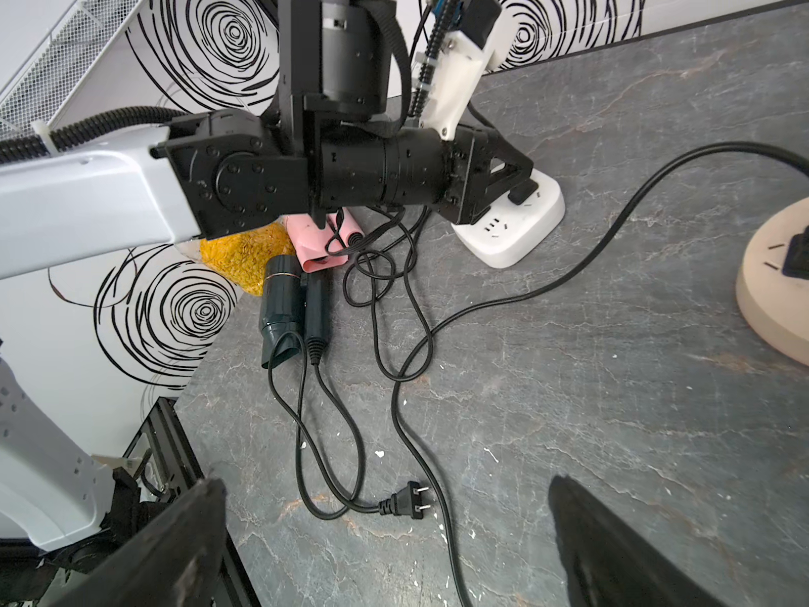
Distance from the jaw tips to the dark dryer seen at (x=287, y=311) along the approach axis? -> 358 millimetres
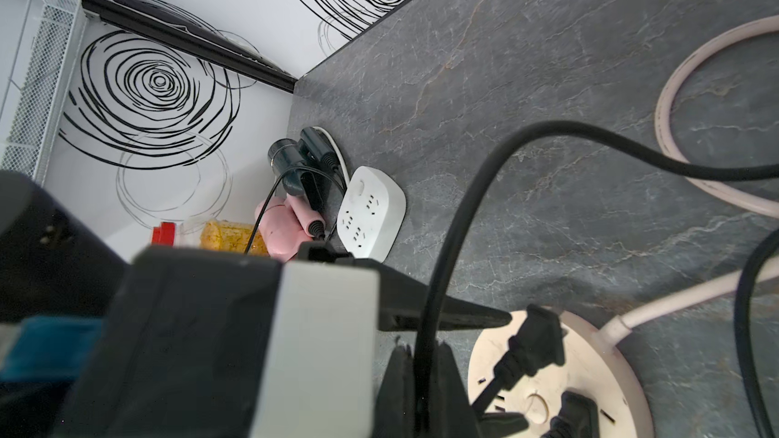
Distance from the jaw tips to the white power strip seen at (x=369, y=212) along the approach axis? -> 249 millimetres
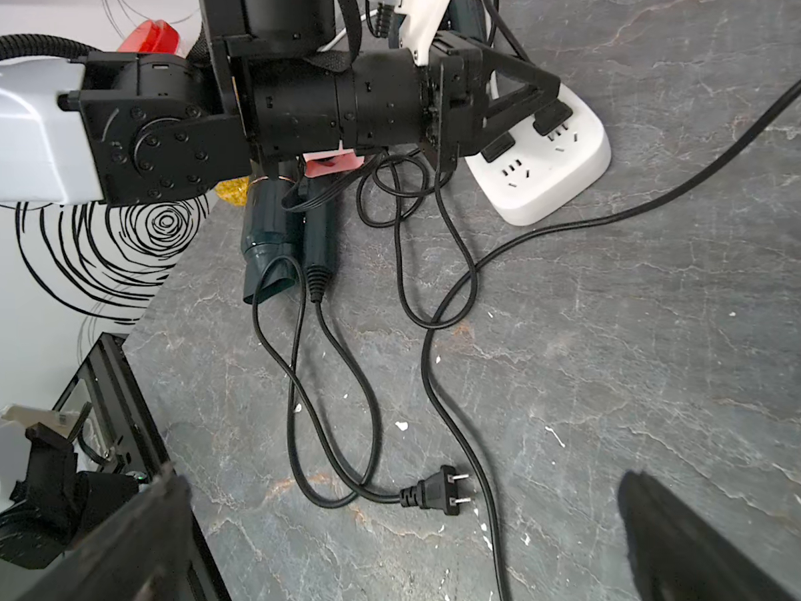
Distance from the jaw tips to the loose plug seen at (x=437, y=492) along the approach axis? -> 132 millimetres
